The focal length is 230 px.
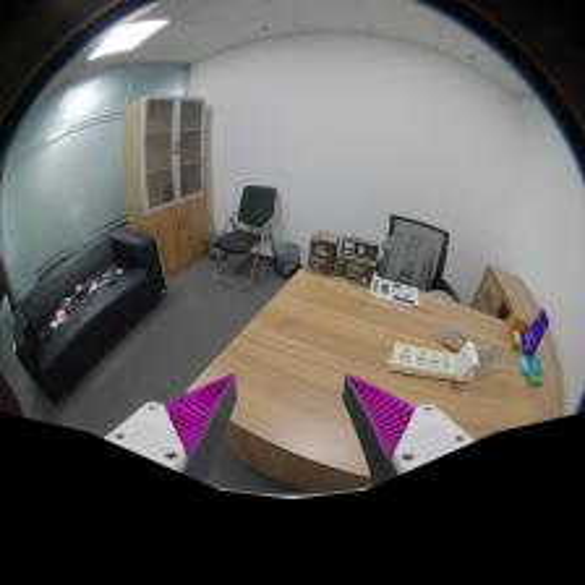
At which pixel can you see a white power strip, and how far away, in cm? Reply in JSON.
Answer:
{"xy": [426, 359], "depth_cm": 50.8}

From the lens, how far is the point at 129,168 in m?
1.285

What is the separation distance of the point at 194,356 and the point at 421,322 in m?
1.345

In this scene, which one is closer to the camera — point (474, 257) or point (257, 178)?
point (474, 257)

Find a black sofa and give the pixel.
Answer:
[84,301]

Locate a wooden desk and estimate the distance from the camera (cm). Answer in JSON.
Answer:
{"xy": [314, 353], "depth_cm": 56.6}

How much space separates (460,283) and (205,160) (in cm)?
276.3

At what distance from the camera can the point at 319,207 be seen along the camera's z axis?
1908 millimetres

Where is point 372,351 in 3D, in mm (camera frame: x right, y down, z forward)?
(213, 160, 575)

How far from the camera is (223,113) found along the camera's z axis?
1.664 meters

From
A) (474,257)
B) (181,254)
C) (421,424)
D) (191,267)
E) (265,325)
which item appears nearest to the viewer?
(421,424)

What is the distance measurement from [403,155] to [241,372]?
1811 millimetres

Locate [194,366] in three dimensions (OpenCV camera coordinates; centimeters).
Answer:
(-63.4, 48.5, 132.2)

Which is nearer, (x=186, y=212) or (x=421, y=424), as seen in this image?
(x=421, y=424)

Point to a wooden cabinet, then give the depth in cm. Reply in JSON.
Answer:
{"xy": [171, 178], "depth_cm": 163.8}

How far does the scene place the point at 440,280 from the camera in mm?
1209

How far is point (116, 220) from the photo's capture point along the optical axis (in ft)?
5.399

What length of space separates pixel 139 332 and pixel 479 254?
2927 mm

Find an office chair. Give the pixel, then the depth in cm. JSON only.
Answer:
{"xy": [246, 231], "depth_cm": 213.2}

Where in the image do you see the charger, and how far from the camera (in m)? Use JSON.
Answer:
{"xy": [468, 356], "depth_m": 0.418}

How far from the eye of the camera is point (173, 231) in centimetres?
191.9

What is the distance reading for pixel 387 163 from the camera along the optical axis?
147.3cm

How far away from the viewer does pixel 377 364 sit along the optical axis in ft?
1.767
